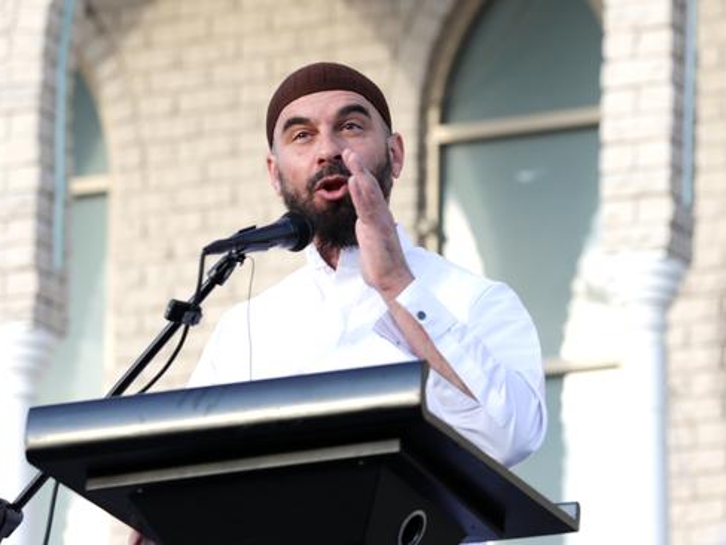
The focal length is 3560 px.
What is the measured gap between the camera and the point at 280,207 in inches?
703

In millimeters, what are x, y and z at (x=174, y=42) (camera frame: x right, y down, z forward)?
(-1002, -1224, 18959)

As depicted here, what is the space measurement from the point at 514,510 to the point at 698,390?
10913mm

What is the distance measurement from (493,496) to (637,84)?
913 centimetres

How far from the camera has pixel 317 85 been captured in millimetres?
6751

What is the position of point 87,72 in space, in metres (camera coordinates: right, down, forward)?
(-1.49, -1.08, 19.28)

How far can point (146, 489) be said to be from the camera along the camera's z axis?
202 inches

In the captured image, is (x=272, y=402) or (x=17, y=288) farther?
(x=17, y=288)

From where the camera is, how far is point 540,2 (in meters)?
17.6

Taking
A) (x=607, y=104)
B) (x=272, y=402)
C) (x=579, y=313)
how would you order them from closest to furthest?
(x=272, y=402) < (x=607, y=104) < (x=579, y=313)

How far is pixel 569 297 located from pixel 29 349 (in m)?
2.70

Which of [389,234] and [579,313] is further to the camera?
[579,313]

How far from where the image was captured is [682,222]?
46.2 ft

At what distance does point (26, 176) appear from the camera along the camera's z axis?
53.0 ft

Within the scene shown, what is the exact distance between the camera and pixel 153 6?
754 inches

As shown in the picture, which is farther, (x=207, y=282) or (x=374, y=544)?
(x=207, y=282)

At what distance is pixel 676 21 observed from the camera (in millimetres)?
14271

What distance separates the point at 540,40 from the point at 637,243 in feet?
11.8

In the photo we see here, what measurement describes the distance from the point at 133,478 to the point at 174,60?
1386cm

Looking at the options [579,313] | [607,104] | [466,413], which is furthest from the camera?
[579,313]

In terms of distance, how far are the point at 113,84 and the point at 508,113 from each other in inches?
100

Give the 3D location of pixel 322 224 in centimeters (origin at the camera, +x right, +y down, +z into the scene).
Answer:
(-7, -9, 640)

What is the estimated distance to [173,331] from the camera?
6100 mm
